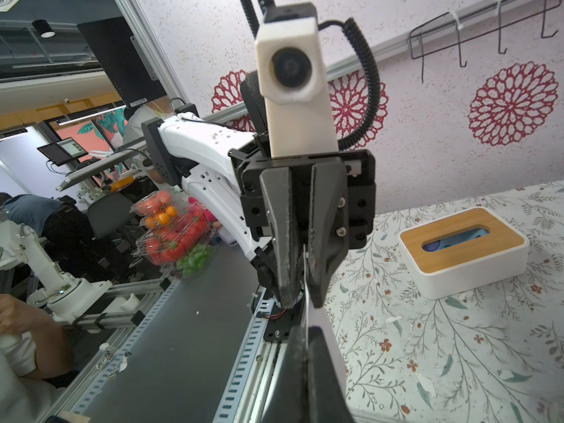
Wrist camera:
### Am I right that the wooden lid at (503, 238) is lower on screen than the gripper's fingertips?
no

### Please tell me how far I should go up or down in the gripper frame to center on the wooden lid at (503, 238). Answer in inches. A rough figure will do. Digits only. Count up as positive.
-5

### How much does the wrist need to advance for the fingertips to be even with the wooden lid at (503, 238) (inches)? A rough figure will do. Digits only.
11

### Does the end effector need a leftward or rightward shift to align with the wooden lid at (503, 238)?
right

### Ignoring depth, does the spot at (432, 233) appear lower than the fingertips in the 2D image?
no

